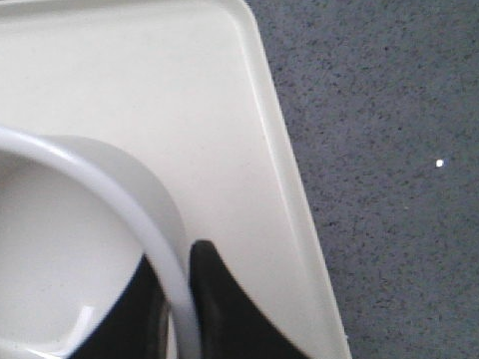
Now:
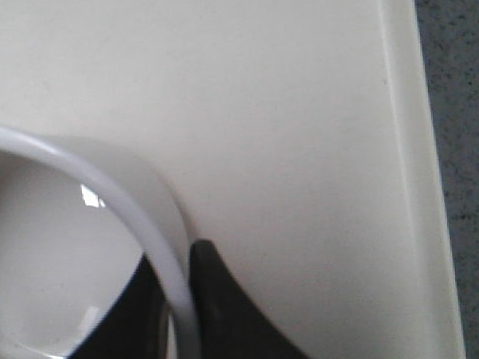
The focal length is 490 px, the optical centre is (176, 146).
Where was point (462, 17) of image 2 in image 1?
[311, 89]
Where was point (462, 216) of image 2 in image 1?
[330, 224]
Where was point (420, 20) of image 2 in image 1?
[283, 94]
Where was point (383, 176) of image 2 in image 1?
[272, 201]
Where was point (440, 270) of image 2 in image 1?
[316, 261]
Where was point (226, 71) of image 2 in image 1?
[156, 141]
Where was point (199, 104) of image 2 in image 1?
[140, 166]
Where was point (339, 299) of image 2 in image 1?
[253, 292]
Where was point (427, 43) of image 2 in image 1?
[290, 109]
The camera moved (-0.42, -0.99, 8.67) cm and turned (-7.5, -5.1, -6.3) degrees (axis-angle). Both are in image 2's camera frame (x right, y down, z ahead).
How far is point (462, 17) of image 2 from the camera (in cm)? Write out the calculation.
Match in image 1: (311, 89)
Lens distortion: small
Corrected for the turn = (311, 89) rotated by (7.5, 5.1, 6.3) degrees = (372, 39)
Parallax in x = 372 - 462 = -90 px
Pixels from centre = 372 - 176 = 196 px
Depth = (focal length · move right - pixels from centre · move ahead) / parallax = (490 · (-0.42) - 196 · 8.67) / (-90) = (-205.8 - 1699.32) / (-90) = -1905.12 / (-90) = 21.2 cm
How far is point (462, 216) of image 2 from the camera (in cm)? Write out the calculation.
Match in image 1: (330, 224)
Lens distortion: small
Corrected for the turn = (330, 224) rotated by (7.5, 5.1, 6.3) degrees = (370, 180)
Parallax in x = 370 - 462 = -92 px
Pixels from centre = 370 - 176 = 194 px
Depth = (focal length · move right - pixels from centre · move ahead) / parallax = (490 · (-0.42) - 194 · 8.67) / (-92) = (-205.8 - 1681.98) / (-92) = -1887.78 / (-92) = 20.5 cm
